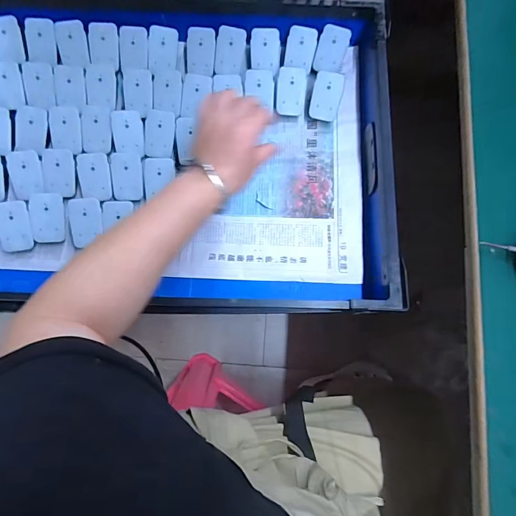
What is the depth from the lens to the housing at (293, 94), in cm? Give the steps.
Opposite edges: (294, 67), (289, 116)
True size across the line of sight: about 7.7 cm
Size in pixels = sqrt((294 - 289)^2 + (116 - 67)^2) = 49 px
Focal length: about 360 px
Depth = focal length * true size / size in pixels = 360 * 7.7 / 49 = 56.6 cm
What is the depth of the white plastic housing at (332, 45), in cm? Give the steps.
Opposite edges: (338, 26), (326, 71)
True size across the line of sight: about 7.4 cm
Size in pixels = sqrt((338 - 326)^2 + (71 - 26)^2) = 47 px
Depth = focal length * true size / size in pixels = 360 * 7.4 / 47 = 56.7 cm
